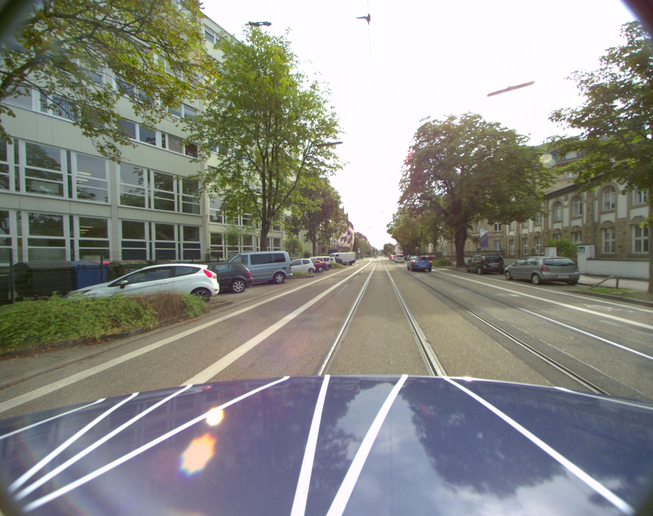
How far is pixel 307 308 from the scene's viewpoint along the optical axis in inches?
294

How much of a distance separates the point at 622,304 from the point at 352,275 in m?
14.3

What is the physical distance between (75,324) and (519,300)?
39.5 feet

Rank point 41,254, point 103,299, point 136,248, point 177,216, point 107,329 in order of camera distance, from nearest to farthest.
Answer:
point 107,329, point 103,299, point 41,254, point 136,248, point 177,216

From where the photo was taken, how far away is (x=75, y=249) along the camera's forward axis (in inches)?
529

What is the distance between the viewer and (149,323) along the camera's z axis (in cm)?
524

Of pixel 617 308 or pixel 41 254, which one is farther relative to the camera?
pixel 41 254

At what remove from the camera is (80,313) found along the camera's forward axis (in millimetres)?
4630

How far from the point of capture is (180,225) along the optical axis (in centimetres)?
1760

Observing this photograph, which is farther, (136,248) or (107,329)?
(136,248)

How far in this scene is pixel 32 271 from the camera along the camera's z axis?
8.22m

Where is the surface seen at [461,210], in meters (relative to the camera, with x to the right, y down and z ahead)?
(14.24, -5.33, 24.36)

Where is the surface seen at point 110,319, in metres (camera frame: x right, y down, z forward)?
(-4.63, 1.25, 4.88)

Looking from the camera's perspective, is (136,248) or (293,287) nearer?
(293,287)

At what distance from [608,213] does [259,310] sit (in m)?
29.0

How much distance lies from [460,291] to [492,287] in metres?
2.52

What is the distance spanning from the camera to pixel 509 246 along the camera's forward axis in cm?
3420

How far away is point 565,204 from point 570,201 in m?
0.76

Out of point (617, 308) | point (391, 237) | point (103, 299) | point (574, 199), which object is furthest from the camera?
point (391, 237)

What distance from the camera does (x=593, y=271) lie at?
13.9 meters

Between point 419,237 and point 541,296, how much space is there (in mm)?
49697

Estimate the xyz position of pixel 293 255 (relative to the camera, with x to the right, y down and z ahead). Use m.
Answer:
(-5.28, -0.83, 35.51)

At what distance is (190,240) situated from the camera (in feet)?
63.1
